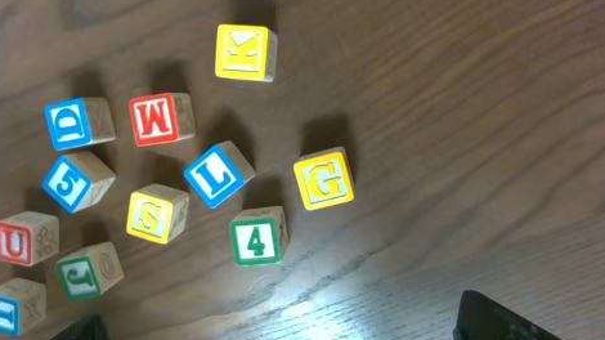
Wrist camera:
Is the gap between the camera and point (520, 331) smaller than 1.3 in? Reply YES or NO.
NO
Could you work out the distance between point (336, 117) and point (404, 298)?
About 5.1 in
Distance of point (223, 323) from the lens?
About 12.1 in
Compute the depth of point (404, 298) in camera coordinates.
About 11.2 in
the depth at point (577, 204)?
About 10.3 in
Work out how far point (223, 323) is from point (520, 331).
About 10.5 in
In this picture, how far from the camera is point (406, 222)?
About 10.9 in
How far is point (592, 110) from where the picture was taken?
About 9.9 in
